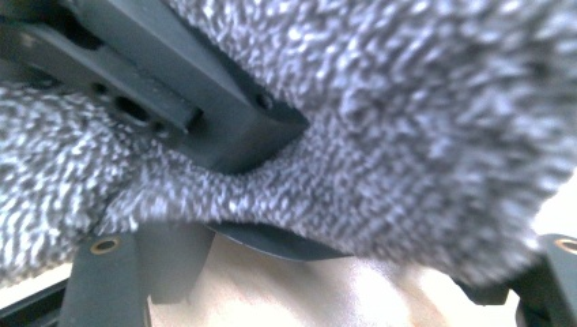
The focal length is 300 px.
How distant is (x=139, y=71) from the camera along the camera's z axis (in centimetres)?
4.6

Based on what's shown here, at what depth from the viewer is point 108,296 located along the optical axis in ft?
0.20

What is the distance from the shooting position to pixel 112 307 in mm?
60
